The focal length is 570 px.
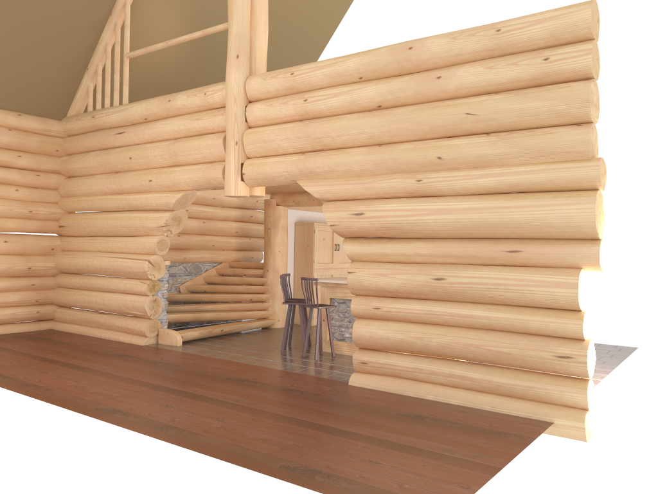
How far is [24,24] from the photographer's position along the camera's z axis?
10340 mm

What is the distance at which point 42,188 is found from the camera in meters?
11.8

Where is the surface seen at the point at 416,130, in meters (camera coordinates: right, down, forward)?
(1.10, -1.46, 7.17)

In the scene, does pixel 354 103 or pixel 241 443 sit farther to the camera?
pixel 354 103

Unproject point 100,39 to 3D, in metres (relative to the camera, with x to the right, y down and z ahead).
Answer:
(-4.57, -4.15, 11.40)

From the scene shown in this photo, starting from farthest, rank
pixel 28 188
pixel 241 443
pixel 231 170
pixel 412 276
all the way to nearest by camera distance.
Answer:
1. pixel 28 188
2. pixel 231 170
3. pixel 412 276
4. pixel 241 443

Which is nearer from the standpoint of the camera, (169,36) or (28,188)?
(28,188)

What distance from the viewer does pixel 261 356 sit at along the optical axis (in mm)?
9437

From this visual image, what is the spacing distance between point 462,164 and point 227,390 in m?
4.00

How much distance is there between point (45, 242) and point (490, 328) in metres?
9.46

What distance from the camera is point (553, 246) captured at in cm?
623

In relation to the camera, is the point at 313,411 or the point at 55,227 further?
the point at 55,227

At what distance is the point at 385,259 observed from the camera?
24.6ft

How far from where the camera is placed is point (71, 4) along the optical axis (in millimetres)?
10631

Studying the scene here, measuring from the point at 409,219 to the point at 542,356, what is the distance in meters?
2.21

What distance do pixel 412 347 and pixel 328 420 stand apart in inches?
65.3

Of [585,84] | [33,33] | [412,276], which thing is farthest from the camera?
[33,33]

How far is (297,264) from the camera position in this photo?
44.5 feet

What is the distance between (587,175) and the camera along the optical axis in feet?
19.6

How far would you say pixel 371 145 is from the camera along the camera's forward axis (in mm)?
7721

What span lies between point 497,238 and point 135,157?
6899mm

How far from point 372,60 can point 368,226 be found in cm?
220

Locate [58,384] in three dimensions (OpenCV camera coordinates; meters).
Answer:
(-3.44, 1.75, 7.26)
